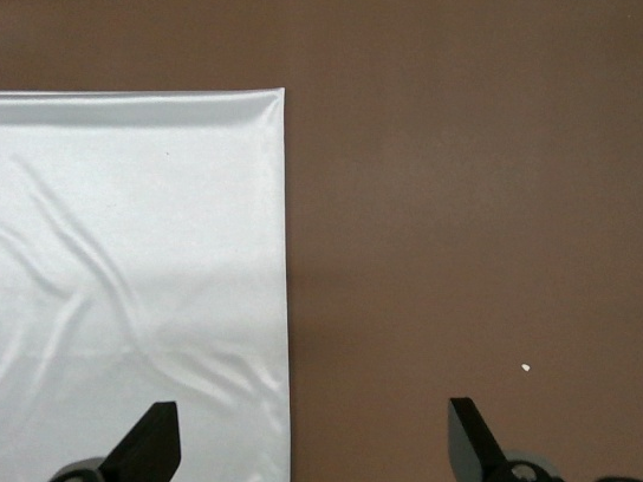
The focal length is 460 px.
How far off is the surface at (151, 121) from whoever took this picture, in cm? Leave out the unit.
58.1
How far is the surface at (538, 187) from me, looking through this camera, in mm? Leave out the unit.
555
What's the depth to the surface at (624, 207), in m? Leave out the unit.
0.549
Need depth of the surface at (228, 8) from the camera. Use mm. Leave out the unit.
569
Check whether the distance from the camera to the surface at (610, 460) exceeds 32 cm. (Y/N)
Y
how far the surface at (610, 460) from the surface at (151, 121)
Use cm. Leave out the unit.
72.8
